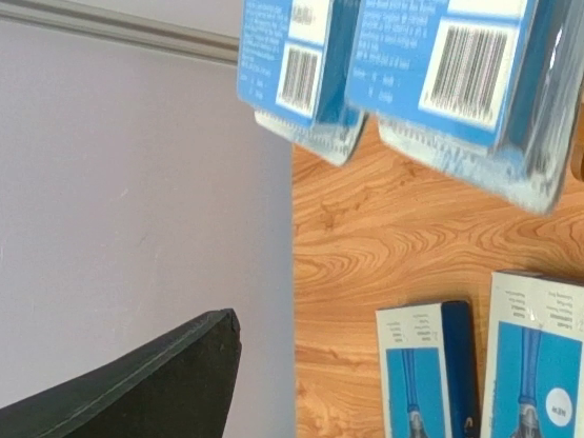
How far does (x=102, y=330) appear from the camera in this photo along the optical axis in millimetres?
925

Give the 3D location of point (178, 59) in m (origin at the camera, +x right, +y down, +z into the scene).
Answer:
(-0.150, -0.219, 0.995)

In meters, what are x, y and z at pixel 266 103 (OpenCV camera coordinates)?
(-0.009, -0.049, 0.299)

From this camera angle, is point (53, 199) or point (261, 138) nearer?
point (53, 199)

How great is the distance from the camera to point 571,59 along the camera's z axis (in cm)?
15.5

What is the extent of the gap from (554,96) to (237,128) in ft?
2.879

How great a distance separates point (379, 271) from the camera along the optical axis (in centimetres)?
78.1

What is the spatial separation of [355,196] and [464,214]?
0.213 meters

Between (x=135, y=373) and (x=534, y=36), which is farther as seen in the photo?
(x=534, y=36)

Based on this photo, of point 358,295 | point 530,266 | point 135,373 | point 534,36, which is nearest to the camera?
point 135,373

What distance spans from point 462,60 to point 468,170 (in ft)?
0.113

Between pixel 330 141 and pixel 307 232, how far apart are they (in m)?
0.676

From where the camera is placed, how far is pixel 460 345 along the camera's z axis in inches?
24.16

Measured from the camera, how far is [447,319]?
61.5 centimetres

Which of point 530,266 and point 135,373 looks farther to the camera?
point 530,266

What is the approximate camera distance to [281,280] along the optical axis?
40.29 inches

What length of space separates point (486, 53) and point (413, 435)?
551 millimetres

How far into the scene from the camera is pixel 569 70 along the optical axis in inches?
6.10

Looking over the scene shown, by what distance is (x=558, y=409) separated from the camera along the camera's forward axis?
0.485 metres

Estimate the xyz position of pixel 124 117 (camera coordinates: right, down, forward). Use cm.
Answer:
(-21.2, -13.3, 96.0)

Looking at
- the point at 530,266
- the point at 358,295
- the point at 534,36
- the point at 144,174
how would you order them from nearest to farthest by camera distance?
the point at 534,36
the point at 530,266
the point at 358,295
the point at 144,174

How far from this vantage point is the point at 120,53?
0.964 meters

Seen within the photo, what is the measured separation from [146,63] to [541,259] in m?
0.631
